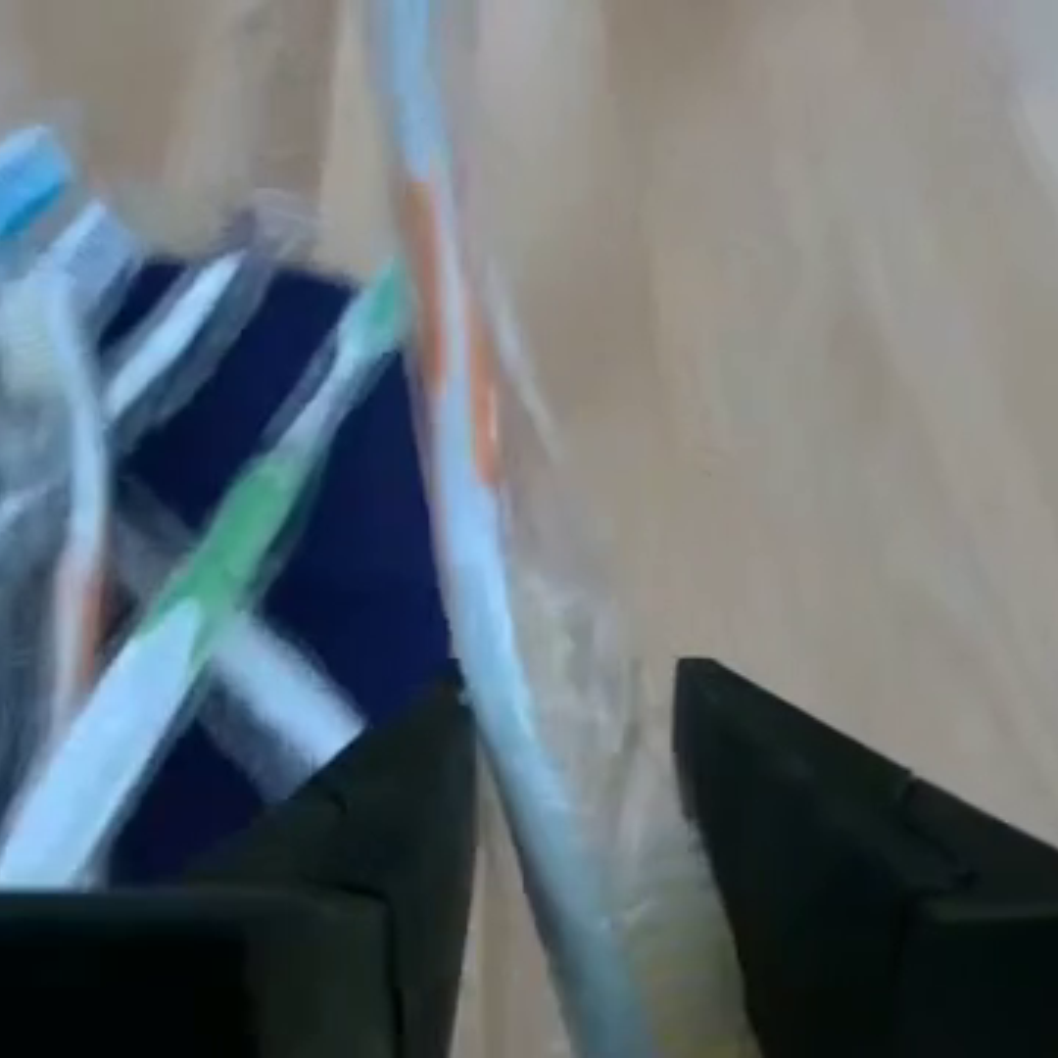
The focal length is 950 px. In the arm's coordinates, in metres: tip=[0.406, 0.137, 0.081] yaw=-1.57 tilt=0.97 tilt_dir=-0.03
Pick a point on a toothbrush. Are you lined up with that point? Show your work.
Toothbrush: pixel (74, 797)
Spot straight below the gripper: (517, 885)
Gap right in the picture: about -0.076 m
Gap up in the picture: about 0.006 m
Picture right, in the arm's axes = (cos(yaw), sin(yaw)) = (cos(-1.57), sin(-1.57)) = (0.001, -1.000)
Picture up, in the arm's axes = (-sin(yaw), cos(yaw)) = (1.000, 0.001)
Move = gap right * picture right + gap up * picture up = -0.076 * (0.001, -1.000) + 0.006 * (1.000, 0.001) = (0.006, 0.076) m
Goal = tip + move = (0.406, 0.137) + (0.006, 0.076) = (0.412, 0.213) m
Length of the move = sqrt(0.006^2 + 0.076^2) = 0.076 m
Lined up (within 0.02 m)? 0.076 >= 0.02, so no
